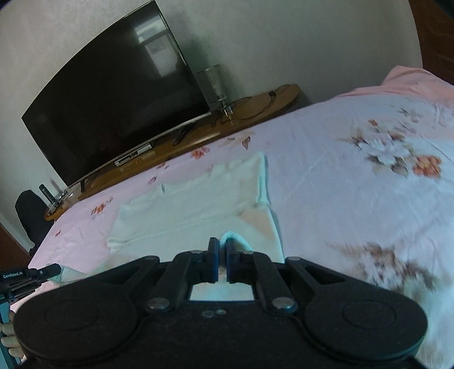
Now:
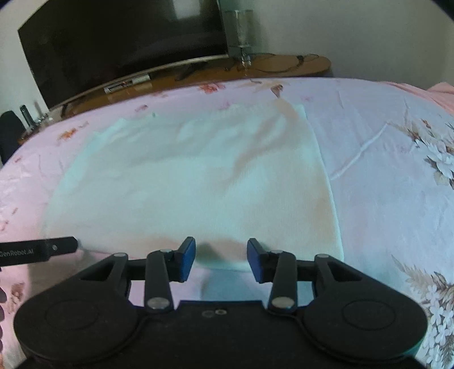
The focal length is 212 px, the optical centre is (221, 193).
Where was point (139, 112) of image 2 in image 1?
[151, 184]
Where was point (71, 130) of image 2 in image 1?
[100, 205]
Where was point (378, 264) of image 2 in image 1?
[313, 249]
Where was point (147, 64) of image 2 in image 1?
[147, 134]
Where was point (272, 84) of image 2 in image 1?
[243, 137]
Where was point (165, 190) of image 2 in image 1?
[179, 235]
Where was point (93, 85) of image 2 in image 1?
[103, 159]
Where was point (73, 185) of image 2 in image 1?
[117, 245]
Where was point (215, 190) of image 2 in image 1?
[209, 228]
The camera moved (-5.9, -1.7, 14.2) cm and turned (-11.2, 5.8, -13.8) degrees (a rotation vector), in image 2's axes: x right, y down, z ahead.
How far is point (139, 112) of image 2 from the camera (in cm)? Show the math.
Same point in image 1: (151, 184)
Lens distortion: too large to triangulate
Depth ≈ 43.0 cm
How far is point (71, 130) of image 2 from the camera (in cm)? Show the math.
Same point in image 1: (100, 205)
Lens distortion: too large to triangulate
Depth ≈ 46.1 cm
